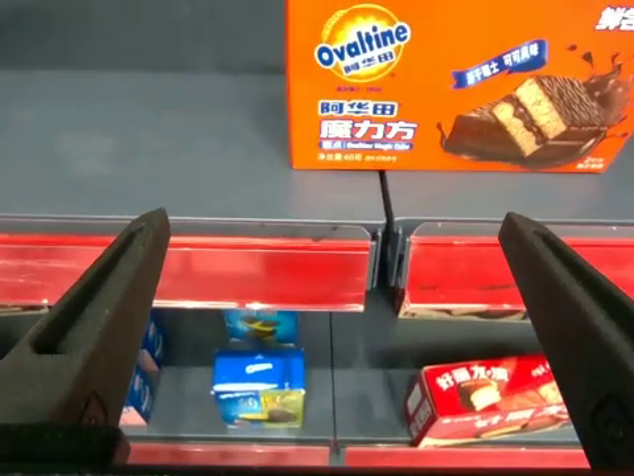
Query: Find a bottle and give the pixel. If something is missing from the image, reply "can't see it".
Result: can't see it
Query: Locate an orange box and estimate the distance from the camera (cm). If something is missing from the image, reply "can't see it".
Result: (x=482, y=86), 20.2 cm
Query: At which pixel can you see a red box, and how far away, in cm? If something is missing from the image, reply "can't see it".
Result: (x=488, y=396), 48.0 cm
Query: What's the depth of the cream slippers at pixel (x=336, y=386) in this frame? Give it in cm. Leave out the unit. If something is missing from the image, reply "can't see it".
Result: can't see it
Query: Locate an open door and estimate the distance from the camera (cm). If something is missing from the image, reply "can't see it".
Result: can't see it
